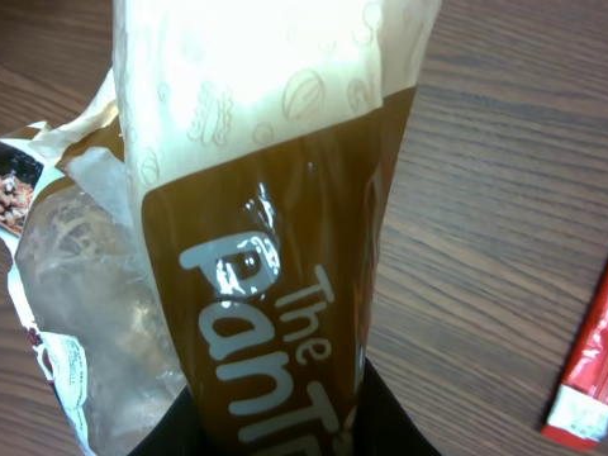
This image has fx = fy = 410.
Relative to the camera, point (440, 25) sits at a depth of 0.28 metres.
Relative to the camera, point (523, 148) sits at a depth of 0.27 metres.
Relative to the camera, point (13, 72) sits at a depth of 0.31 metres.
